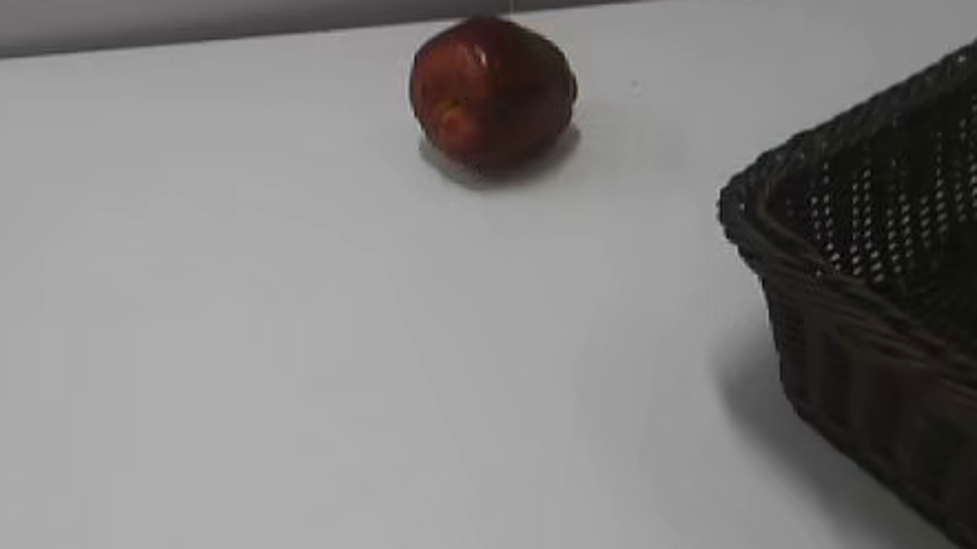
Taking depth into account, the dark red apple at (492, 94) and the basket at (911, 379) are 28 cm apart.
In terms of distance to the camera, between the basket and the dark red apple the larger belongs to the dark red apple.
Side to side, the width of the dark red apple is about 8 cm.
